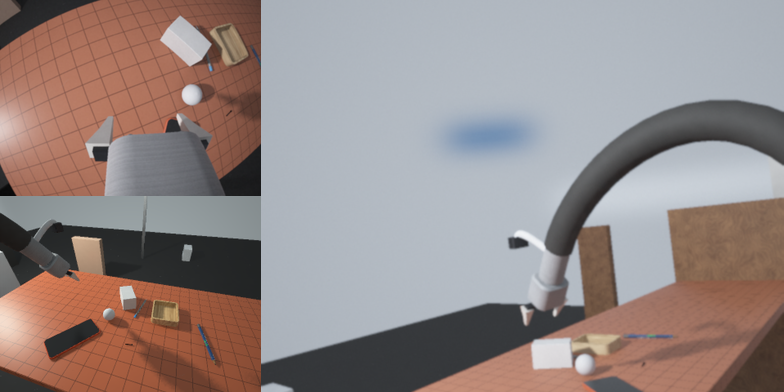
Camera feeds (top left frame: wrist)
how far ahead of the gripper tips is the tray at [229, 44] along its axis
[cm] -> 23.0 centimeters forward.
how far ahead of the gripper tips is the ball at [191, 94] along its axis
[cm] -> 10.8 centimeters forward.
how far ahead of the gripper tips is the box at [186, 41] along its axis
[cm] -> 15.2 centimeters forward.
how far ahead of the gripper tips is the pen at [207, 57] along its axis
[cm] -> 19.1 centimeters forward.
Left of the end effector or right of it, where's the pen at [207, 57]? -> Right, as far as I can tell.
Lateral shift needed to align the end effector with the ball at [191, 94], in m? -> Something like 0.105 meters to the right.
